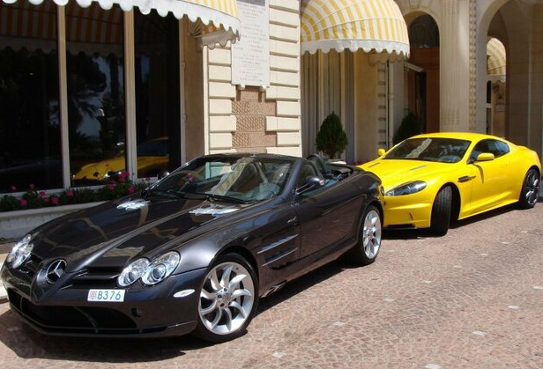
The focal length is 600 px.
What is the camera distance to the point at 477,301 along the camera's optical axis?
5402 mm

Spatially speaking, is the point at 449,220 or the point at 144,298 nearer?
the point at 144,298

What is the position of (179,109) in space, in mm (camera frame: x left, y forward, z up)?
(1668, 10829, 1356)

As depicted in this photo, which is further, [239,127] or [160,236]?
[239,127]

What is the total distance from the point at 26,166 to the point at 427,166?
19.7ft

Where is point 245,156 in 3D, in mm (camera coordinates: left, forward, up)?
(268, 6164, 291)

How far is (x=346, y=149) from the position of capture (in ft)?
52.9

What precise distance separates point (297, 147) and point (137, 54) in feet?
13.7

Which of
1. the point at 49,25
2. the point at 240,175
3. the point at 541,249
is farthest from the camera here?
the point at 49,25

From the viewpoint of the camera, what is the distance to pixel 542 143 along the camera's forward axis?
19.1 meters

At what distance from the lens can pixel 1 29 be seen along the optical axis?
8.59 meters

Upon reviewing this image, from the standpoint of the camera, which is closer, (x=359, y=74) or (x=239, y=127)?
(x=239, y=127)

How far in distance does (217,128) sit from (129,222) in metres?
6.15

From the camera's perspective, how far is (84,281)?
162 inches

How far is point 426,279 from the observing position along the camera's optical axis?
6.19 m

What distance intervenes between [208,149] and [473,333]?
696 centimetres

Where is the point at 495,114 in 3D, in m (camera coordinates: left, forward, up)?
(-9.19, 24.52, 2.89)

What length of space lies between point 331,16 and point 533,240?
6.71m

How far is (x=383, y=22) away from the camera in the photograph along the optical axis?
1296 cm

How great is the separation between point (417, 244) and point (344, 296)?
267 centimetres

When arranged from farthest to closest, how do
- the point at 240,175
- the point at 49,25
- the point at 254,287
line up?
the point at 49,25, the point at 240,175, the point at 254,287

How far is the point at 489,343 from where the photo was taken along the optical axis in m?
4.40

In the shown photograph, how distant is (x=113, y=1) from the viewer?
701 cm
